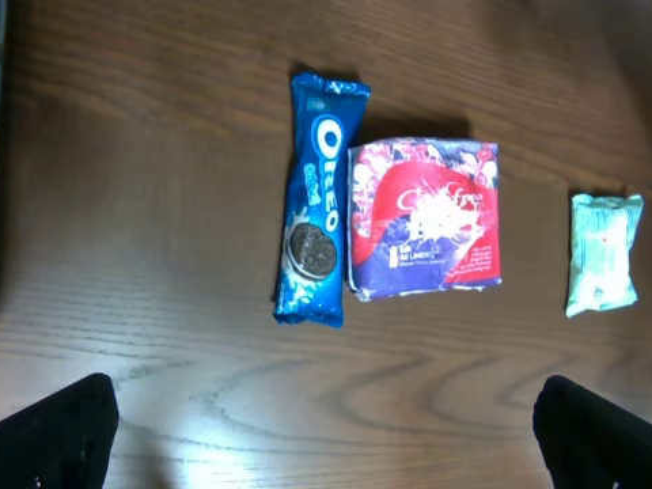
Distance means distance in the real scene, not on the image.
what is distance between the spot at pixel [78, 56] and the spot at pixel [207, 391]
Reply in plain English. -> The distance separating the spot at pixel [78, 56] and the spot at pixel [207, 391] is roughly 26.7 cm.
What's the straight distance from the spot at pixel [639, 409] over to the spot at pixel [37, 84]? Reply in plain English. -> The distance separating the spot at pixel [639, 409] and the spot at pixel [37, 84] is roughly 70.1 cm.
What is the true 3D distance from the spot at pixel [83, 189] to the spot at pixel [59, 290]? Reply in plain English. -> The spot at pixel [59, 290] lies at a distance from the spot at pixel [83, 189] of about 7.4 cm.
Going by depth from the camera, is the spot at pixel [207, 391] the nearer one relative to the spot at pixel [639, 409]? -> Yes.
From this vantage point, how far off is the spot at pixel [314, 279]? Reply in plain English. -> Judging by eye, the spot at pixel [314, 279] is 34.7 cm from the camera.
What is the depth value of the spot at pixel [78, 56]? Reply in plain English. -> The range from the camera to the spot at pixel [78, 56] is 30.2 cm.
